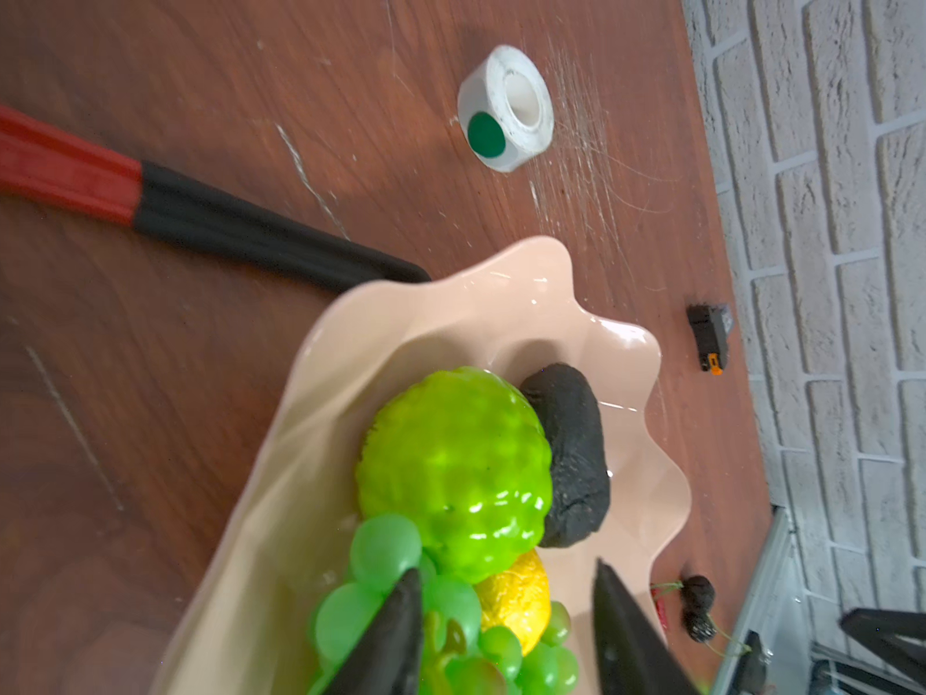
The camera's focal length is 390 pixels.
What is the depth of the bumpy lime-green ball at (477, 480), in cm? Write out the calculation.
Actual size ≈ 7.1 cm
Edge pixels: (382, 409), (543, 529)
Size in the image = √((543 − 382)² + (529 − 409)²) = 201 px
Distance = focal length × actual size / size in the image = 390 × 7.1 / 201 = 13.8 cm
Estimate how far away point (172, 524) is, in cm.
13.5
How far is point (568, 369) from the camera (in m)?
0.19
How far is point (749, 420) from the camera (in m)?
0.55
